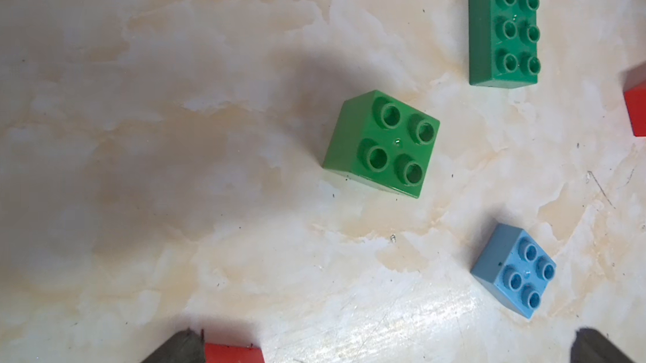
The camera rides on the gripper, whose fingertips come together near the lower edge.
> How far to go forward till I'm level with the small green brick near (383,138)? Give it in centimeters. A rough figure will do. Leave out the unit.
7
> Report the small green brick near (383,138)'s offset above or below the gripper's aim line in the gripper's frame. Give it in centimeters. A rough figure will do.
up 2
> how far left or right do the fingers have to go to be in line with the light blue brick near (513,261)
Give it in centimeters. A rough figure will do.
right 7
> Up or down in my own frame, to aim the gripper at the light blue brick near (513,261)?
down
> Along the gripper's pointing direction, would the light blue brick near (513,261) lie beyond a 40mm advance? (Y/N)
Y
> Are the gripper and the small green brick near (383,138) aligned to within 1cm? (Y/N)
N
